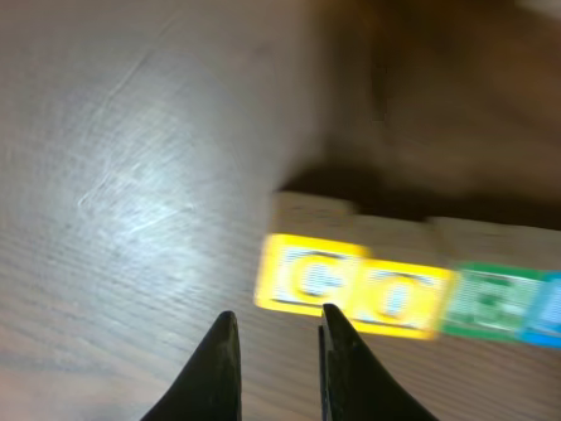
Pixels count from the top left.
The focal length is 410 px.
Query: Estimate how far the separate green-bordered cube sits to the left or right of the gripper tips. Answer in centimetres.
Result: Right: 7.3 cm
Query: How far does the separate green-bordered cube lie from the point of view of this shot (centimetres)?
Result: Approx. 13.0 cm
